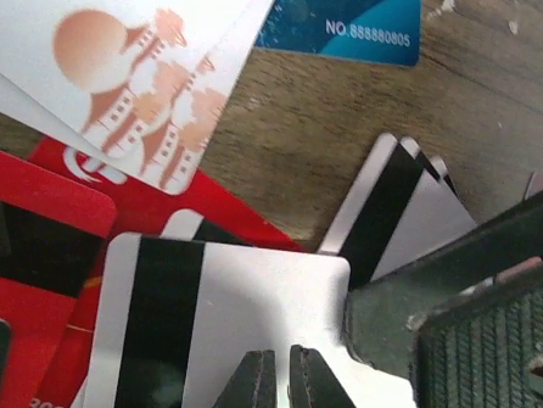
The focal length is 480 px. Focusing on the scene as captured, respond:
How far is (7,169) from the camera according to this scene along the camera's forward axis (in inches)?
2.83

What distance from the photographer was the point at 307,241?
0.353 ft

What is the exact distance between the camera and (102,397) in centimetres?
8.3

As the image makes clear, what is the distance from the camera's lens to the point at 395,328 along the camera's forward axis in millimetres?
106

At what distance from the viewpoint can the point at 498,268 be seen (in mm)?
110

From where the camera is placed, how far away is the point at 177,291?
89 mm

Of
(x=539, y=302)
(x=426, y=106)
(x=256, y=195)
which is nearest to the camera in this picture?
(x=539, y=302)

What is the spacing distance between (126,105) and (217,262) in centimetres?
3.4

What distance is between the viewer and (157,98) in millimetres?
82

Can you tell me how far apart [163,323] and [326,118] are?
56 millimetres

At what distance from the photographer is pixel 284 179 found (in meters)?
0.102

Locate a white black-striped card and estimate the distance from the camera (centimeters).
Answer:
(233, 309), 9.5 centimeters

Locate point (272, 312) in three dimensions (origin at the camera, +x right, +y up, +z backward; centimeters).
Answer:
(0.0, -2.3, -10.0)

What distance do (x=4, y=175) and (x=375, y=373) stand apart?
0.315 feet

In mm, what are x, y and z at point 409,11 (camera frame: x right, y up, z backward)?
(35, 48, -118)

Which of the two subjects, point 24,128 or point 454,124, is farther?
point 454,124

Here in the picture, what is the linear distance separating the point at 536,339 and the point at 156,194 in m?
0.065

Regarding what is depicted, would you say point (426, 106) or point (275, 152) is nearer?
point (275, 152)
